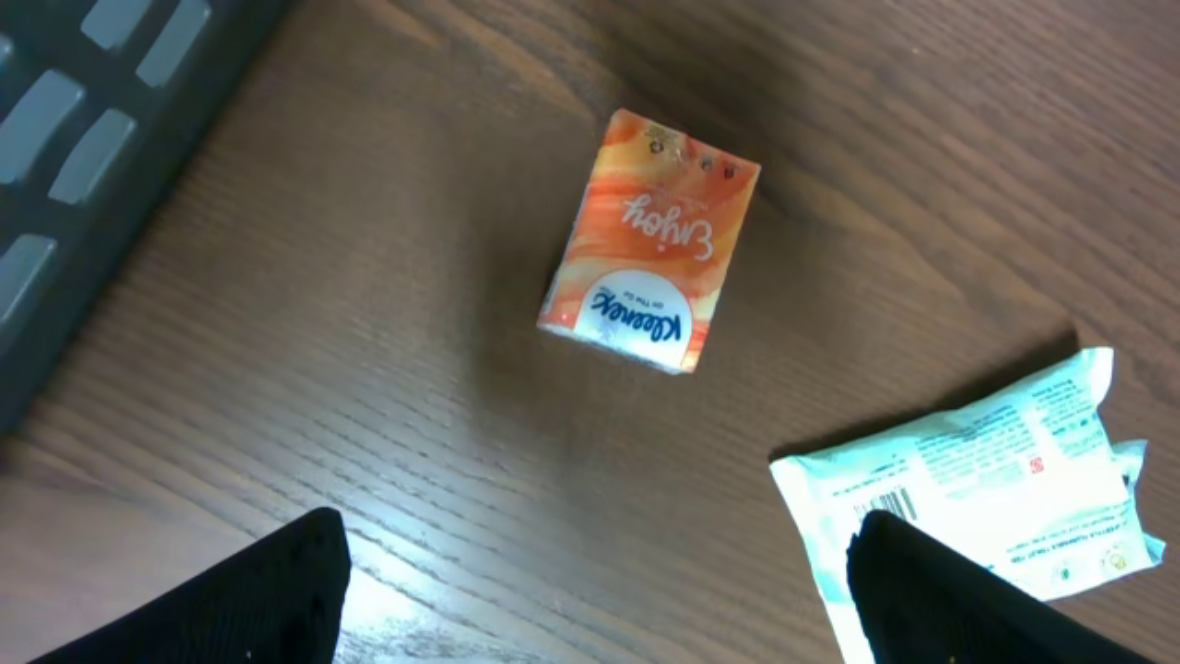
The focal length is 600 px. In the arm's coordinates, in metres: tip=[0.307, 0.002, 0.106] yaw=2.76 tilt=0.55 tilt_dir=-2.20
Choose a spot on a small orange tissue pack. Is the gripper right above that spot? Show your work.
Small orange tissue pack: at (670, 190)
Spot straight below the gripper: (539, 454)
Gap right in the picture ≈ 0.039 m
Gap up in the picture ≈ 0.087 m
Picture right, in the arm's axes = (cos(yaw), sin(yaw)) = (cos(2.76), sin(2.76)) = (-0.928, 0.372)
Picture up, in the arm's axes = (-sin(yaw), cos(yaw)) = (-0.372, -0.928)
Move = gap right * picture right + gap up * picture up = 0.039 * (-0.928, 0.372) + 0.087 * (-0.372, -0.928) = (-0.069, -0.066) m
New position = tip + move = (0.307, 0.002) + (-0.069, -0.066) = (0.238, -0.064) m
Distance to move = sqrt((-0.069)^2 + (-0.066)^2) = 0.095 m
Lined up (within 0.02 m)? 0.095 >= 0.02, so no
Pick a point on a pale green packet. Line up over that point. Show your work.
Pale green packet: at (1002, 473)
Spot straight below the gripper: (539, 454)
Gap right in the picture ≈ 0.160 m
Gap up in the picture ≈ -0.006 m
Picture right, in the arm's axes = (cos(yaw), sin(yaw)) = (cos(2.76), sin(2.76)) = (-0.928, 0.372)
Picture up, in the arm's axes = (-sin(yaw), cos(yaw)) = (-0.372, -0.928)
Move = gap right * picture right + gap up * picture up = 0.160 * (-0.928, 0.372) + (-0.006) * (-0.372, -0.928) = (-0.146, 0.065) m
New position = tip + move = (0.307, 0.002) + (-0.146, 0.065) = (0.161, 0.067) m
Distance to move = sqrt((-0.146)^2 + 0.065^2) = 0.160 m
Already lined up (within 0.02 m)? 0.160 >= 0.02, so no
